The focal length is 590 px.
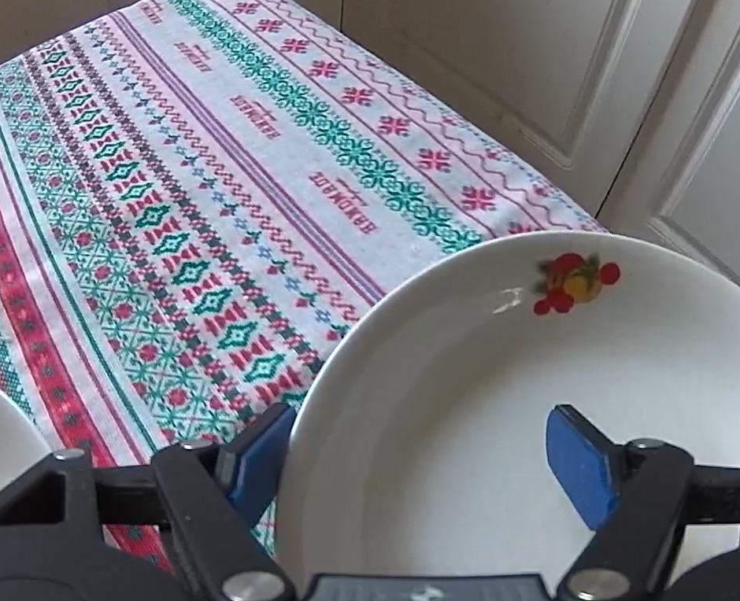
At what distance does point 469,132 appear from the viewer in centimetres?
27.7

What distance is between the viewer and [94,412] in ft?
0.620

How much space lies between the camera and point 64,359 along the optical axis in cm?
20.0

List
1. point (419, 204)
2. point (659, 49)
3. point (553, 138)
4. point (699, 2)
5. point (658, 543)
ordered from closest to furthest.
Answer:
point (658, 543)
point (419, 204)
point (699, 2)
point (659, 49)
point (553, 138)

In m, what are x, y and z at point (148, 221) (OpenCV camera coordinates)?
(-0.095, -0.033, 0.237)

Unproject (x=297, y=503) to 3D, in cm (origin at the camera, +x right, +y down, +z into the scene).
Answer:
(-1.8, 4.8, 13.4)

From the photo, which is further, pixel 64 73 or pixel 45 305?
pixel 64 73

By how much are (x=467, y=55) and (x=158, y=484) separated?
924 mm

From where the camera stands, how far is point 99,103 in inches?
11.04

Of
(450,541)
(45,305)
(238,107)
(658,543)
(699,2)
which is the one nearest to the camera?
(658,543)

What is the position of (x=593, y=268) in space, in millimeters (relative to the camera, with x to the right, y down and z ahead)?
(71, -10, 177)

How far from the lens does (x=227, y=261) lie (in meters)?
0.228

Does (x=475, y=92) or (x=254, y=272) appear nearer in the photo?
(x=254, y=272)

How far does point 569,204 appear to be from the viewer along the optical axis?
25.3 cm

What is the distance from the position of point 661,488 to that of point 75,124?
0.302 meters

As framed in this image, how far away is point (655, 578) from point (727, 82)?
0.697 meters

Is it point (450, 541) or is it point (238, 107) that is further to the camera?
point (238, 107)

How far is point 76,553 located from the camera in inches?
2.57

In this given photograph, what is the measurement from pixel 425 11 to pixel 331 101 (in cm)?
74.0

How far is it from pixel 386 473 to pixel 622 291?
0.095 m

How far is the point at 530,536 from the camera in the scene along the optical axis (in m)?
0.153

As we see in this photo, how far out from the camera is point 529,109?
2.759 feet

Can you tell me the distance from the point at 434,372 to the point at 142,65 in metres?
0.252
